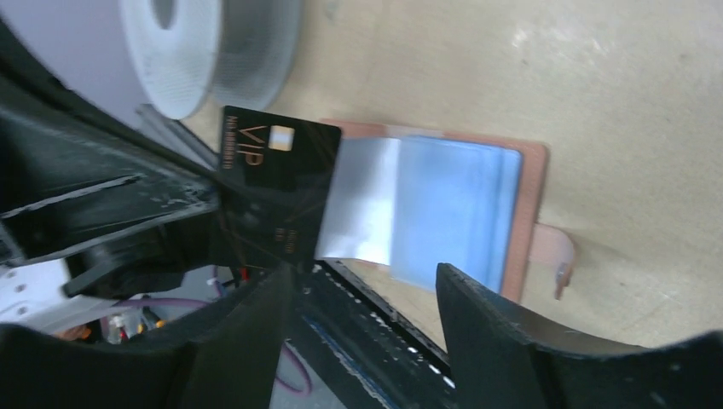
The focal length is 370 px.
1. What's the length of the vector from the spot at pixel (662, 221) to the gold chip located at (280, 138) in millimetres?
172 millimetres.
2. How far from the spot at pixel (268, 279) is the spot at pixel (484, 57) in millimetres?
159 millimetres.
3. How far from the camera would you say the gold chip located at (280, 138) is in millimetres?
173 millimetres.
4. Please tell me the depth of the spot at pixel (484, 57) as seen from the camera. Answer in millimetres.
195 millimetres.
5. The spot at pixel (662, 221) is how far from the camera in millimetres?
157 millimetres.
